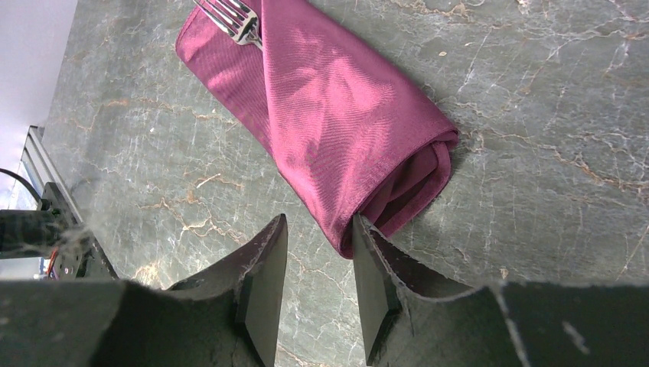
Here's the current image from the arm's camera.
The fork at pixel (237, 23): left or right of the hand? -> Left
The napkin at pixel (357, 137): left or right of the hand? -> Right
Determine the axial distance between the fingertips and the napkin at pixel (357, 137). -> 4.5 cm
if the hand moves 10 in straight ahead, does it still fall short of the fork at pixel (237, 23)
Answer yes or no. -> No
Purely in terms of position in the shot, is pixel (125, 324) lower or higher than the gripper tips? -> Lower
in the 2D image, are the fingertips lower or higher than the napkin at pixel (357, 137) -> Lower
